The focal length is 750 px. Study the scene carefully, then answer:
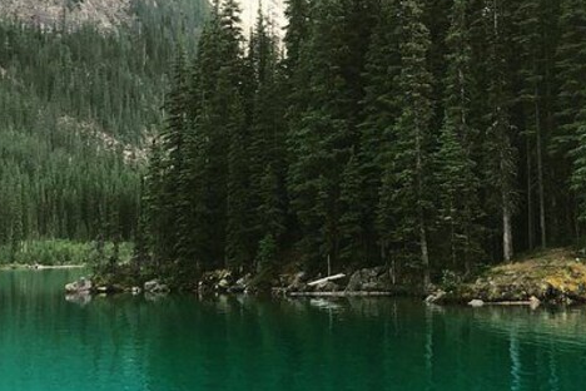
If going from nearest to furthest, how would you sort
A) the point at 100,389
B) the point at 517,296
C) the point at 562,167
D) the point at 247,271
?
the point at 100,389, the point at 517,296, the point at 562,167, the point at 247,271

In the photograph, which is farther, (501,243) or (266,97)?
(266,97)

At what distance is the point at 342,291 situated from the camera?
5515 cm

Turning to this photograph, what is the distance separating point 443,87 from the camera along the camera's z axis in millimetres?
56033

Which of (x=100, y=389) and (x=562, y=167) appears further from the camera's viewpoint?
(x=562, y=167)

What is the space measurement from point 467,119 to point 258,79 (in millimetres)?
27394

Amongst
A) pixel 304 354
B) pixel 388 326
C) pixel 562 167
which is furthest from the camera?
pixel 562 167

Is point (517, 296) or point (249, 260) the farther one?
point (249, 260)

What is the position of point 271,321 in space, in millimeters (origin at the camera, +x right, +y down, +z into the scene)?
(-1169, 6642, 39527)

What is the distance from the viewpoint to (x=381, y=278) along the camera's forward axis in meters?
54.5

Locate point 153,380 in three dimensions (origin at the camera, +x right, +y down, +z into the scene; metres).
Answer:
(-4.42, 5.84, 23.60)

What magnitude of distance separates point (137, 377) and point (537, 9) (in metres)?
41.1

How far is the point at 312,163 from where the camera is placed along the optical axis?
5799 centimetres

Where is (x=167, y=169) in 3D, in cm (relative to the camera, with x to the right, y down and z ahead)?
(-1270, -259, 7500)

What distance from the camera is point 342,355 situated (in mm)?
27320

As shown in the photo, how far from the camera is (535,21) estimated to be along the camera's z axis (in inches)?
2038

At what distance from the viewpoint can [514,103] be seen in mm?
51290

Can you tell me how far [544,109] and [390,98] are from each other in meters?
11.2

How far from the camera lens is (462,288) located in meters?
46.8

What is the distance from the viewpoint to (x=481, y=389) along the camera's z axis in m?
20.7

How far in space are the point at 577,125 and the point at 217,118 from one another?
111 ft

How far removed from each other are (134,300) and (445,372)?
41.3 m

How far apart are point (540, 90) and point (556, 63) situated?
3.31 metres
